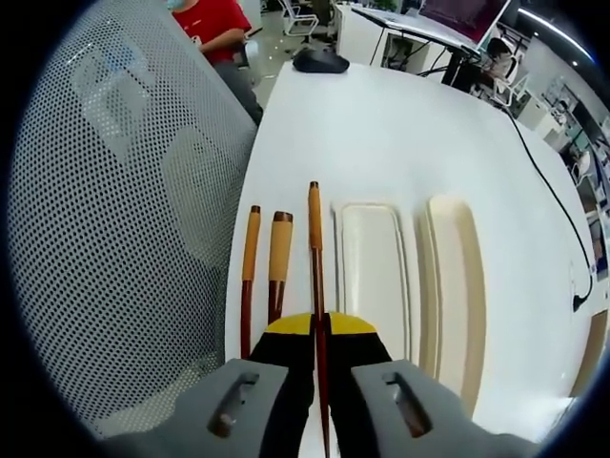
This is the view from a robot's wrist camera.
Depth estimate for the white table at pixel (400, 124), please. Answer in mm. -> 224 millimeters
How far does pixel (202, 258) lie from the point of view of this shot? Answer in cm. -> 14.6 centimeters
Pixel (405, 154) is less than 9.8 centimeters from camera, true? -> No
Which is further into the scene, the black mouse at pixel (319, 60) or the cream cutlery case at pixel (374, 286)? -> The black mouse
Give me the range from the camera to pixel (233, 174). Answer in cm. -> 18.6 centimeters
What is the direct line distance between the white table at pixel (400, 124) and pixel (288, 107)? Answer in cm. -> 14.9 centimeters
